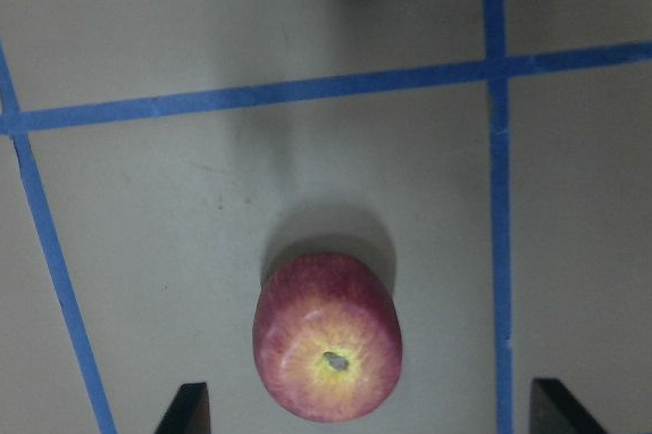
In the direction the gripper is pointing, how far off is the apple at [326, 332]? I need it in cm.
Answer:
Something like 6.9 centimeters.
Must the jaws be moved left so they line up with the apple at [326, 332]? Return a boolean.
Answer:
True
